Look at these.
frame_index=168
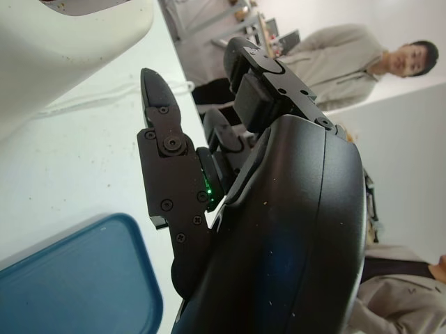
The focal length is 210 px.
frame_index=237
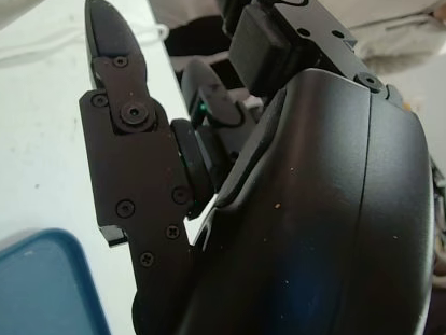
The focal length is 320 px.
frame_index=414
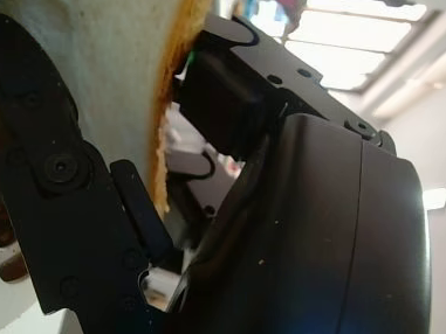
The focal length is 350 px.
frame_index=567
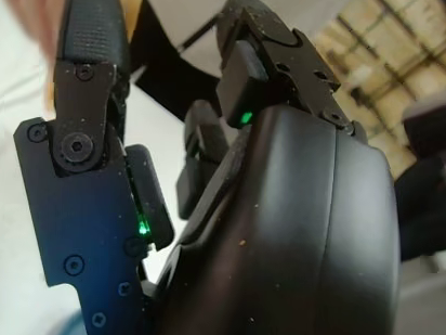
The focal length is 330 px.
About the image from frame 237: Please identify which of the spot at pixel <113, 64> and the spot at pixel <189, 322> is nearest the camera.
The spot at pixel <189, 322>
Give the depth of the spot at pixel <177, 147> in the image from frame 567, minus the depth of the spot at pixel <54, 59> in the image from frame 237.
15.0 cm
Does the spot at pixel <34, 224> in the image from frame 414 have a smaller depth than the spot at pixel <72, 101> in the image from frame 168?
Yes
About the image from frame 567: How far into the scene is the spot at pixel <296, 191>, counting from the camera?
Around 7.0 cm
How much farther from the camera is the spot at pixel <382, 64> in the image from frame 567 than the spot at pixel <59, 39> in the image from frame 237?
295.1 cm
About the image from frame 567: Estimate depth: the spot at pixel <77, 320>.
Around 21.5 cm
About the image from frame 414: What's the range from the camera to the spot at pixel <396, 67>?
Around 339.1 cm
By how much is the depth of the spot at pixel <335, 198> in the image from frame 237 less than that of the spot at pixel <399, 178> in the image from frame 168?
267.0 cm
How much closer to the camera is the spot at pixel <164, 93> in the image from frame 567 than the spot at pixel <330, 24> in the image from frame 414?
272.7 cm
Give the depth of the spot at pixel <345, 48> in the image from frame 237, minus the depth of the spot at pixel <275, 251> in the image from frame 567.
3.0 cm
